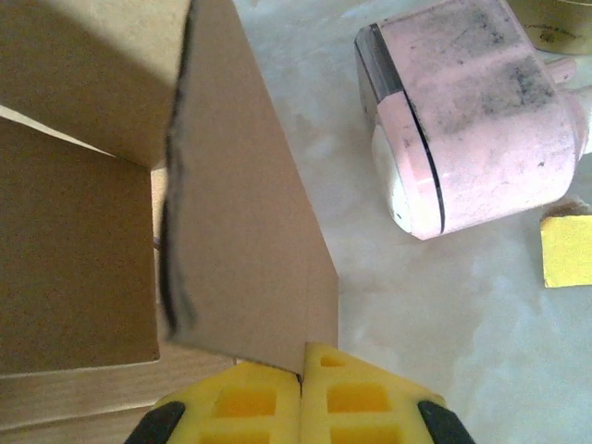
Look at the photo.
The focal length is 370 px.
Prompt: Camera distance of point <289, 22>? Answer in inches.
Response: 9 in.

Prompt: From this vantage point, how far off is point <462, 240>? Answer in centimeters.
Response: 17 cm.

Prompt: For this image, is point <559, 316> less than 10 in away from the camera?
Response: Yes.

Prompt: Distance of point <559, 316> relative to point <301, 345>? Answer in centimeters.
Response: 13 cm.

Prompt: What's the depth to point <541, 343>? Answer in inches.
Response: 6 in.

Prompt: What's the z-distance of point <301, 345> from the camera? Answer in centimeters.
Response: 8 cm.

